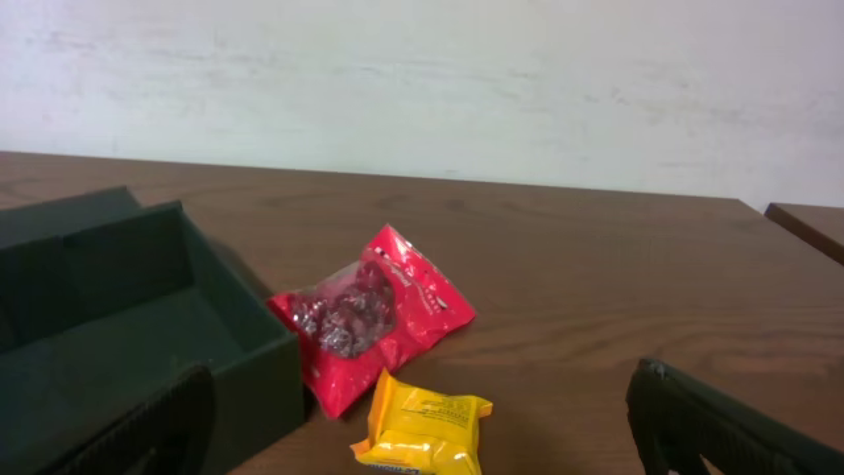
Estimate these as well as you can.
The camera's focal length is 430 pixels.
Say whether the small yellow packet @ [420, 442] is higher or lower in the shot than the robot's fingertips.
The small yellow packet @ [420, 442] is lower in the shot.
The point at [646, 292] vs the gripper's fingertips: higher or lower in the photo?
The point at [646, 292] is higher in the photo.
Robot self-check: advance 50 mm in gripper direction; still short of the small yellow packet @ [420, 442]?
yes
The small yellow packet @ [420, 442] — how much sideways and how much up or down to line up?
Move the gripper 0 mm to the right and 135 mm down.
